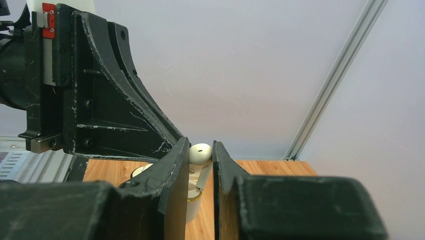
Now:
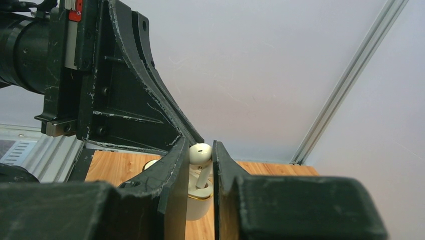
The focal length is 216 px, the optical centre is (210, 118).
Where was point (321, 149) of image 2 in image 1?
[313, 144]
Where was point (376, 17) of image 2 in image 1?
[360, 12]
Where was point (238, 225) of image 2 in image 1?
on the gripper
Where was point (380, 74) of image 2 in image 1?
[366, 69]
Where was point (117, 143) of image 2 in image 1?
moved
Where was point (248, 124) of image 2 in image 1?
[240, 123]
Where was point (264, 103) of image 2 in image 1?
[255, 102]
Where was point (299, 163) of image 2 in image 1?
[293, 158]
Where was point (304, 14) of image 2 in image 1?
[291, 13]
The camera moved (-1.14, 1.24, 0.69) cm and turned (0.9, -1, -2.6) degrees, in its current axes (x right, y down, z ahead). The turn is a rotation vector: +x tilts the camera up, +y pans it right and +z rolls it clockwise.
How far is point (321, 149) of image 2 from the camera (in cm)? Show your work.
In image 1: (313, 144)
Lens distortion: small
Corrected for the turn = (313, 144) rotated by (-0.9, 1, 2.6) degrees = (317, 152)
Parallax in x = 317 - 321 = -4 px, too small to triangulate
Depth by eye: about 74.7 cm
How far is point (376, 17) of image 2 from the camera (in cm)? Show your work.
In image 1: (360, 12)
Lens distortion: small
Corrected for the turn = (360, 12) rotated by (-0.9, 1, 2.6) degrees = (369, 22)
Parallax in x = 369 - 376 = -7 px, too small to triangulate
Depth by eye: about 58.8 cm
